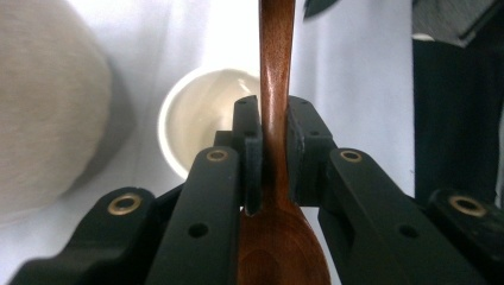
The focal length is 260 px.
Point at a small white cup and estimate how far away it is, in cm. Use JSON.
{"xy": [196, 108], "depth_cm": 14.3}
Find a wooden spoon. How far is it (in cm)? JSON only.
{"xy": [268, 244], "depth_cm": 9.5}
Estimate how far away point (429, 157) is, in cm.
24.9
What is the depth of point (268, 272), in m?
0.095
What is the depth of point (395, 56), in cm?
20.4
